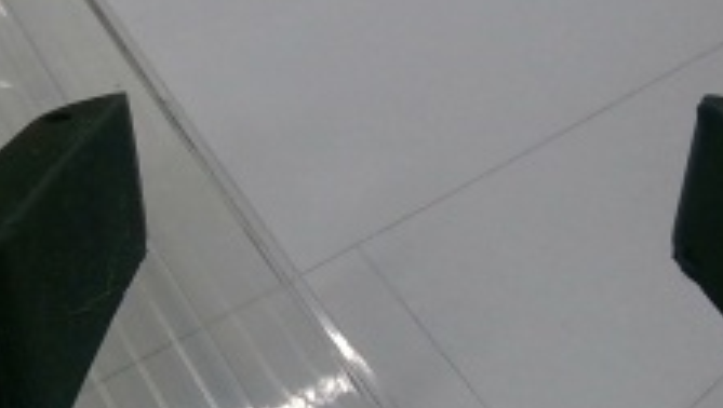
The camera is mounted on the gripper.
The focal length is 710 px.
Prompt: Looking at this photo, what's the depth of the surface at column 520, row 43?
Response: Approximately 275 millimeters.

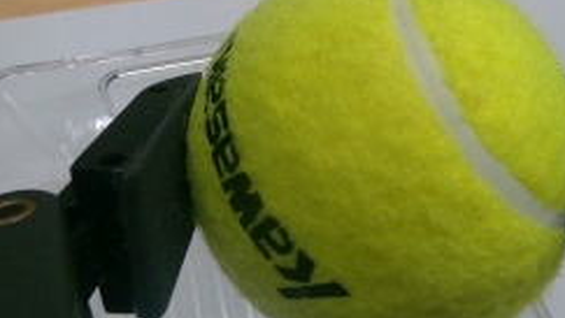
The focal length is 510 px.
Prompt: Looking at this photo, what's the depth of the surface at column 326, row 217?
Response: Approximately 73 millimeters.

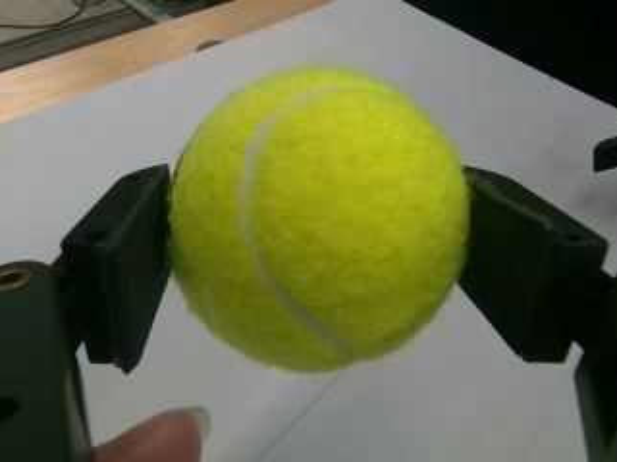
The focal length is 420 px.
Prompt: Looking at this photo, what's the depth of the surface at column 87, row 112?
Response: Approximately 325 millimeters.

